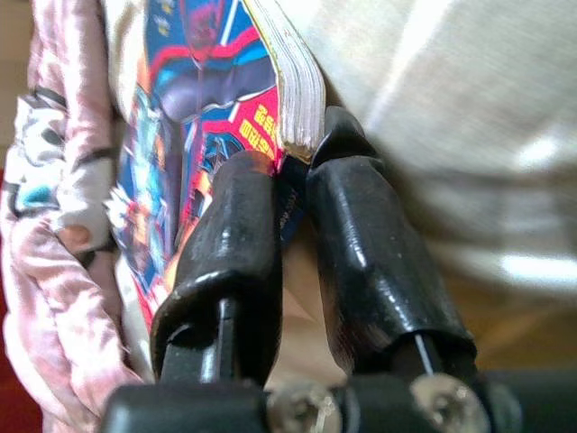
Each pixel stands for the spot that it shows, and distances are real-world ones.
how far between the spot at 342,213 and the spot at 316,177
~0.013 metres
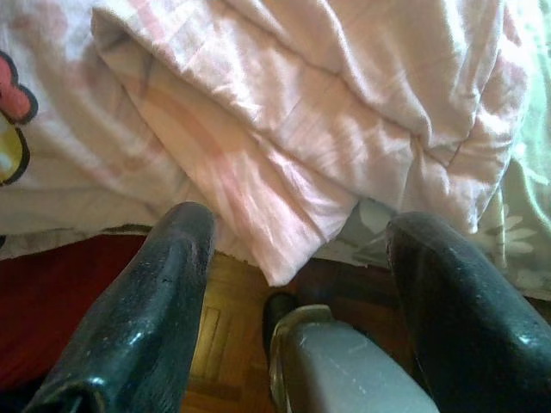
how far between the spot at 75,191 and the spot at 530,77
~0.311 metres
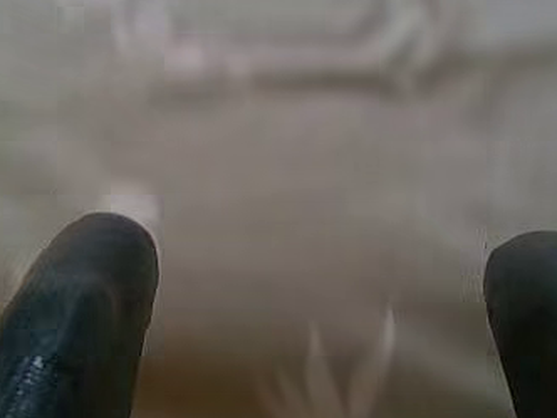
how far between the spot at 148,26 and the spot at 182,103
~0.038 metres
